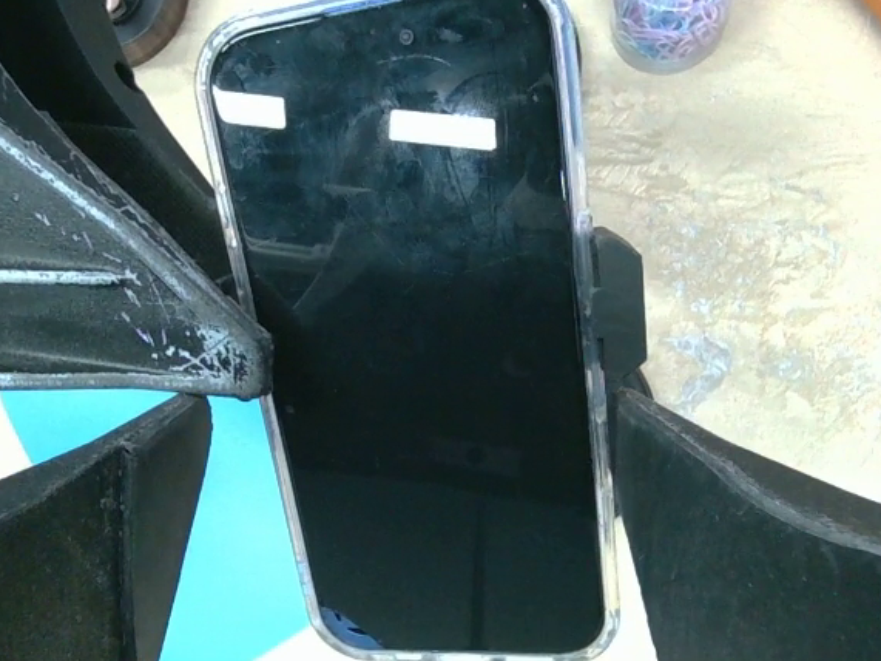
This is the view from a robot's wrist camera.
From the fingertips, the distance to the phone comes to 2.6 inches.
